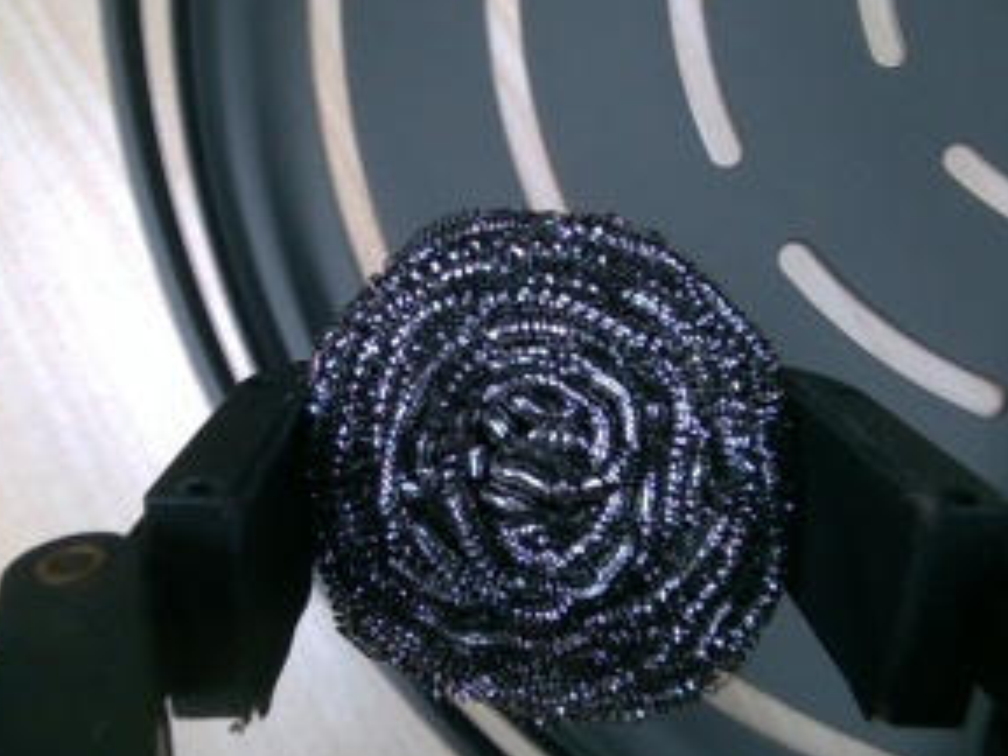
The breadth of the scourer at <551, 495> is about 5.2 centimetres.
